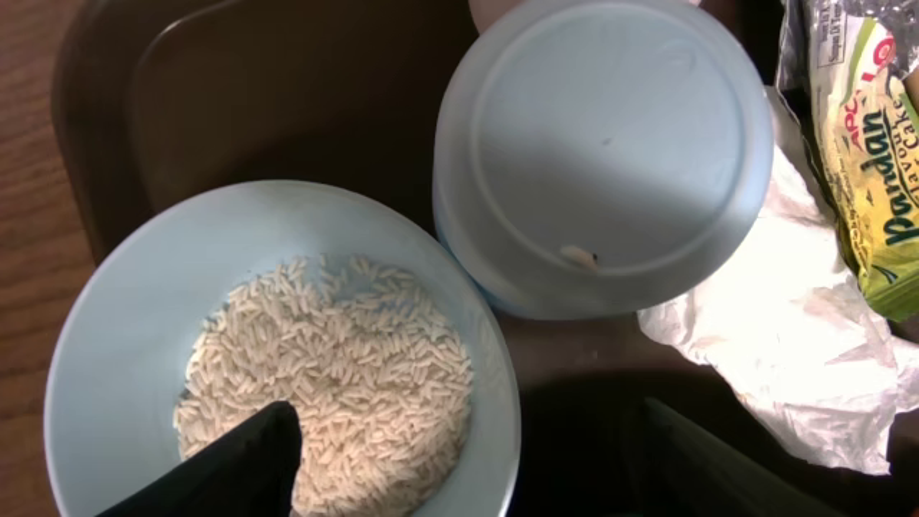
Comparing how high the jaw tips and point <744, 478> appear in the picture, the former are higher.
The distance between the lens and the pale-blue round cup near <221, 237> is 12.6 cm.
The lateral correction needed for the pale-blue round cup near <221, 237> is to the left.
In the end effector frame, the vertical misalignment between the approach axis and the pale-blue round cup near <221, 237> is 2.2 cm up.
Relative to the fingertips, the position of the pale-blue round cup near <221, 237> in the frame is higher.
